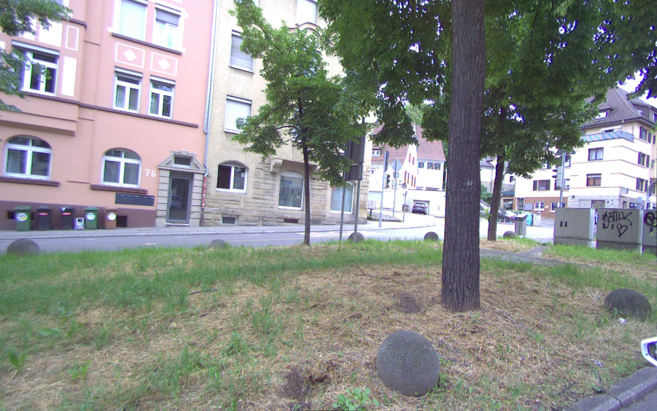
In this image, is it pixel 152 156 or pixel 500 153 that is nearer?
pixel 500 153

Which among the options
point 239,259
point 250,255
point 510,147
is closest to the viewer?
point 239,259

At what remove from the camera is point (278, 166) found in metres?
18.7

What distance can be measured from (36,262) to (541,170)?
56784mm

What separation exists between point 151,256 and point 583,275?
7550mm

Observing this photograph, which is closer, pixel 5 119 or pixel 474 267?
pixel 474 267

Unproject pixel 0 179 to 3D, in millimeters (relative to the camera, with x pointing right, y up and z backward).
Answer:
(-12915, 1069, -13148)

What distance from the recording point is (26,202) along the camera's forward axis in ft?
44.0

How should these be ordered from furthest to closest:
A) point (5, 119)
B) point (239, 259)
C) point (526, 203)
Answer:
point (526, 203) > point (5, 119) > point (239, 259)

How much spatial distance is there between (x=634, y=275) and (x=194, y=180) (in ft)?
53.3

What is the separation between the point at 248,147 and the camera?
7.94 m

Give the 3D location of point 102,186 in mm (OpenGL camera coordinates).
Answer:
(-9948, 898, -14687)

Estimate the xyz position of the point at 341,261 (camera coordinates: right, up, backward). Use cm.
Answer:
(20, -94, -623)

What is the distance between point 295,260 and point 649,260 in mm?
8570

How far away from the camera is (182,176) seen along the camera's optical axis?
16.6 m

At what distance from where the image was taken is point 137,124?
15.3 m

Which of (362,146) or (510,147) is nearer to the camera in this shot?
(362,146)

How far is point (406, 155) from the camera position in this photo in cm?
4882

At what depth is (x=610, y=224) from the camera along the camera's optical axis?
11.3m

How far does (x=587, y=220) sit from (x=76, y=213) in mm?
19907

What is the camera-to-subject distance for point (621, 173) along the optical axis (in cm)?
3975

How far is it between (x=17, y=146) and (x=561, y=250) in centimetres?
1993

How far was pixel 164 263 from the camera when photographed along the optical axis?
5673mm
